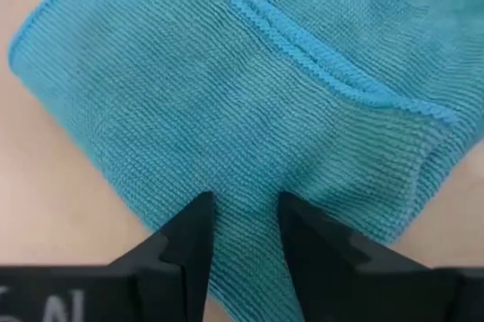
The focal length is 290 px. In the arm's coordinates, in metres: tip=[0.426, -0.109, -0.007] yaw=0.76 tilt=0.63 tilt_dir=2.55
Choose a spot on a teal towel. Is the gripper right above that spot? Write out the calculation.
Teal towel: at (325, 99)
Spot straight below the gripper: (249, 211)
Gap right in the picture ≈ 0.029 m
Gap up in the picture ≈ 0.041 m
Picture right, in the arm's axes = (cos(yaw), sin(yaw)) = (cos(0.76), sin(0.76)) = (0.725, 0.689)
Picture up, in the arm's axes = (-sin(yaw), cos(yaw)) = (-0.689, 0.725)
Move = gap right * picture right + gap up * picture up = 0.029 * (0.725, 0.689) + 0.041 * (-0.689, 0.725) = (-0.007, 0.050) m
Goal = tip + move = (0.426, -0.109) + (-0.007, 0.050) = (0.419, -0.059) m
Distance to move = sqrt((-0.007)^2 + 0.050^2) = 0.050 m
Lined up (within 0.02 m)? 0.050 >= 0.02, so no
